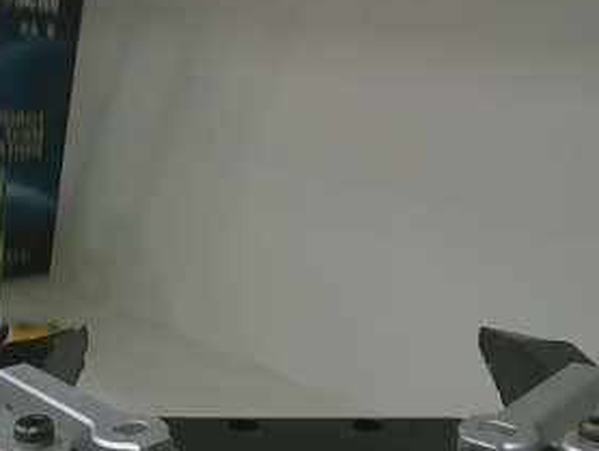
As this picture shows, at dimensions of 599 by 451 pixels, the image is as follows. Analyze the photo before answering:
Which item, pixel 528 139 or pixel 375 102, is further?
pixel 375 102

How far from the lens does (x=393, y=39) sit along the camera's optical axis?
0.361 metres

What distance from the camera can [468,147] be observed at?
1.127 feet

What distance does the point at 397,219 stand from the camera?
0.369 meters

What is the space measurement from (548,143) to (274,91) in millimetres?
140

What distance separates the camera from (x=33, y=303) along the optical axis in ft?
1.625

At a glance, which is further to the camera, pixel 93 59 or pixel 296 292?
pixel 93 59

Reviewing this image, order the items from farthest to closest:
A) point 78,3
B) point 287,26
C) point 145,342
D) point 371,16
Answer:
point 78,3 → point 145,342 → point 287,26 → point 371,16

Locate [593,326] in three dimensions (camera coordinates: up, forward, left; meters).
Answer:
(-0.036, 0.319, -0.107)

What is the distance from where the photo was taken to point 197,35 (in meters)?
0.438

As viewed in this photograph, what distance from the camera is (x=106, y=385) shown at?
394mm

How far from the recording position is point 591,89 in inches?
12.19

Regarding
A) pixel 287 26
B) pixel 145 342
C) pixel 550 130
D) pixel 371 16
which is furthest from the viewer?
pixel 145 342

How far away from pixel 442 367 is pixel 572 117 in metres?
0.117

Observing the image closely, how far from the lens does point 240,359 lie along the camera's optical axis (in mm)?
438

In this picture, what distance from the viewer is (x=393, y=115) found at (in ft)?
1.198

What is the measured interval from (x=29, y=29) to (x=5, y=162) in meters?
0.083

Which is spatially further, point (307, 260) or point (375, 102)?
point (307, 260)

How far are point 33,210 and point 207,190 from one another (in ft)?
0.477

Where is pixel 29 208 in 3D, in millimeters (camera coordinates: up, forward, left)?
(11, 522, 170)

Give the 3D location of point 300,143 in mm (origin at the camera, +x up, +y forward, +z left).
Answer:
(39, 399, 0)

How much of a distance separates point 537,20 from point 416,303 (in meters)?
0.126

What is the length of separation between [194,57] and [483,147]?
6.84 inches
